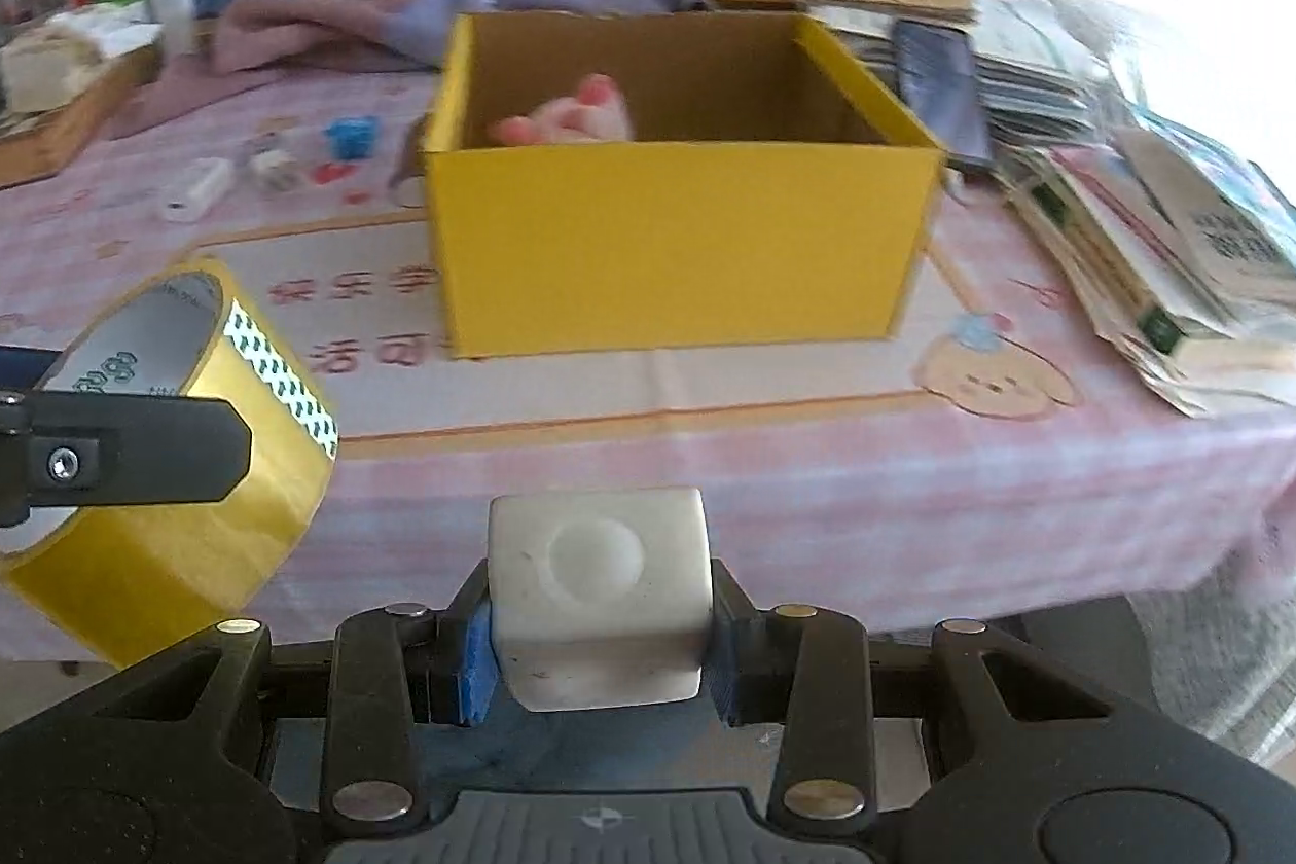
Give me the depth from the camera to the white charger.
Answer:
about 49.2 centimetres
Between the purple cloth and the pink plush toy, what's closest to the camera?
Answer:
the pink plush toy
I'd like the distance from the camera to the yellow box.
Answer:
about 35.3 centimetres
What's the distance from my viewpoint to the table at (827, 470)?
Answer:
about 34.8 centimetres
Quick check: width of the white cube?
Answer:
about 3.5 centimetres
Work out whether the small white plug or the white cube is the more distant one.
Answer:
the small white plug
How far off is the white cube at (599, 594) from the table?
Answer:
about 25.3 centimetres
